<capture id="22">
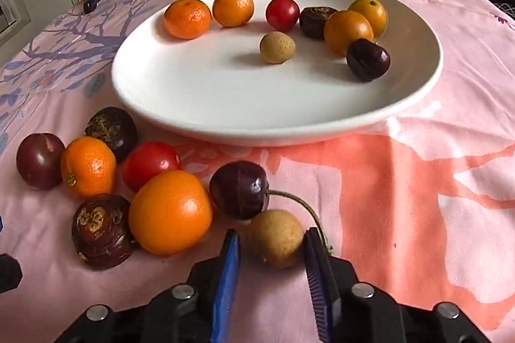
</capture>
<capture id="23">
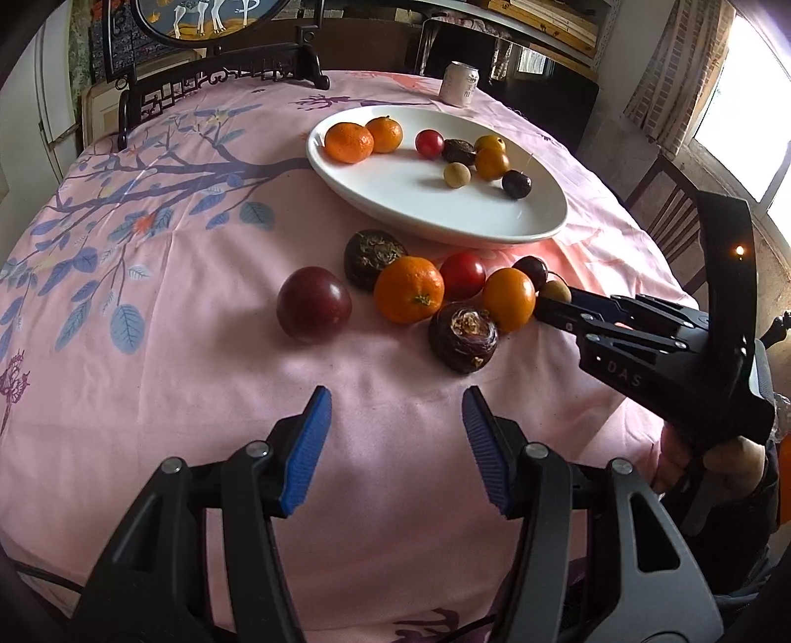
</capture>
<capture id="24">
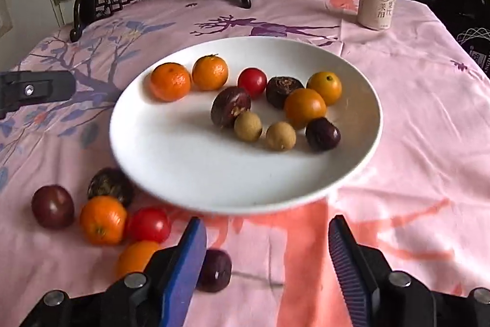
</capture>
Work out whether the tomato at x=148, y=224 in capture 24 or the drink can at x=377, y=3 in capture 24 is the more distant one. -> The drink can.
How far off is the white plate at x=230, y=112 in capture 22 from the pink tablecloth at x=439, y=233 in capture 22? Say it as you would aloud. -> Fourteen centimetres.
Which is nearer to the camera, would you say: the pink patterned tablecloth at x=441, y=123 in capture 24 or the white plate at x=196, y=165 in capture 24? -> The white plate.
